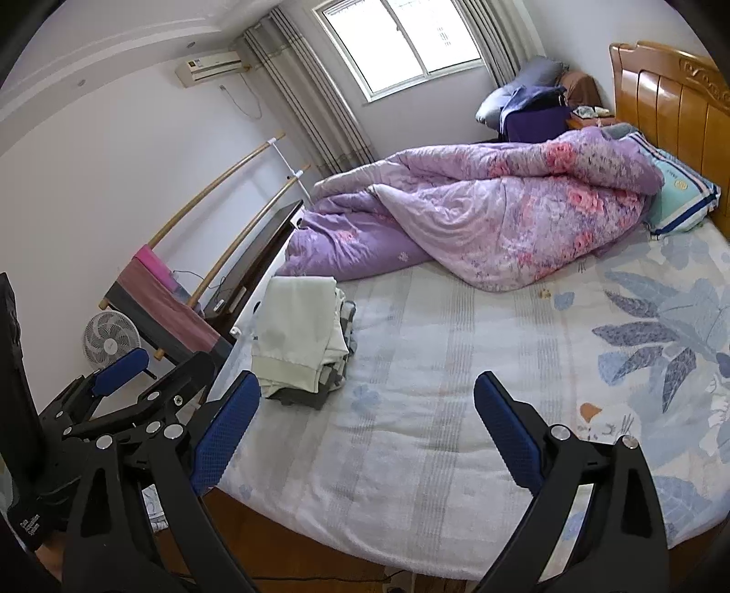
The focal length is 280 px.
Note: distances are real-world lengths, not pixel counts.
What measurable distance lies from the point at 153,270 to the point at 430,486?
1771 millimetres

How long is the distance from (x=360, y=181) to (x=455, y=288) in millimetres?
889

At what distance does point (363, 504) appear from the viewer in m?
0.501

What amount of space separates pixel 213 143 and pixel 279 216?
104.4cm

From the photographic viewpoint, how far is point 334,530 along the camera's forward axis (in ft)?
1.550

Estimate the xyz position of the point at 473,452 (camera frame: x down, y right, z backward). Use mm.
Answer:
(323, 225, -488)

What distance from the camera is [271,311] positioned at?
31.70 inches

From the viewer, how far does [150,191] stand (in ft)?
5.156

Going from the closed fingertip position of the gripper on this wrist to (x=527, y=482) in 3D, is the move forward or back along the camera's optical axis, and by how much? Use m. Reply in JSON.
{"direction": "back", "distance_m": 0.055}

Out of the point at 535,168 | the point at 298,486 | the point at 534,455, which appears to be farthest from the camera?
the point at 535,168

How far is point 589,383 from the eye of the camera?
44.1cm

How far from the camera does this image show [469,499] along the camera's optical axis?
1.370 feet

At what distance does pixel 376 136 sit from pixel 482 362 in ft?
10.218

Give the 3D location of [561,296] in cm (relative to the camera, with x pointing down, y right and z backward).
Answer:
(0.0, 52.6, -62.0)

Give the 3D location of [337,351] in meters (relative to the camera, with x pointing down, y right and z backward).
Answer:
(0.145, -0.073, -0.745)

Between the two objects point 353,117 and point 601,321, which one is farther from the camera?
point 353,117

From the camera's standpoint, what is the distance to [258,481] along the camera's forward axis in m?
0.645

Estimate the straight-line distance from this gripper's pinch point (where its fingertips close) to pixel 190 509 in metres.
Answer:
0.096

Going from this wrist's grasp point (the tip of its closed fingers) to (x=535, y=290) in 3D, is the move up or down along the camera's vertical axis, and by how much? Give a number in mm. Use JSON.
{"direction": "up", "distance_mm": 55}

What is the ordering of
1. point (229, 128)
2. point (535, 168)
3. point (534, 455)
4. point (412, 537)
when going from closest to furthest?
point (534, 455) < point (412, 537) < point (535, 168) < point (229, 128)

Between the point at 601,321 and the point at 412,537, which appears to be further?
the point at 601,321

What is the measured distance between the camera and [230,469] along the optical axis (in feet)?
2.324

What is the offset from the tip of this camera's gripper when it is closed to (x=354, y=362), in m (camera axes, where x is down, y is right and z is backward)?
(0.157, -0.031, -0.681)

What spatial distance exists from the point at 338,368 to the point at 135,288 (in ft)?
4.618

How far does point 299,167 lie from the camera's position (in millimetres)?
3199

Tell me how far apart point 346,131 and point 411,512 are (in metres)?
3.469
